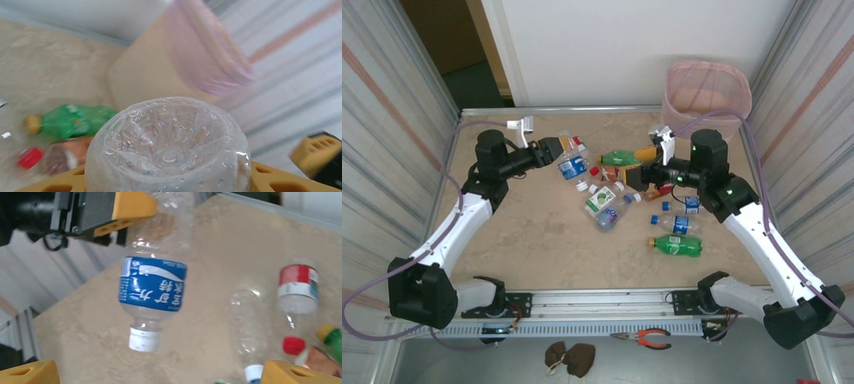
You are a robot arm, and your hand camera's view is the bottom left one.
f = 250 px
Operator: Determine if the end effector, advanced 100 mm along its pointing direction, would still be short of the red-labelled bottle seen at (297,284). Yes or no?
Robot: Yes
Operator: Which side of the fingers is the red-labelled bottle seen at (297,284) on, and how far over?
Robot: Right by 232 mm
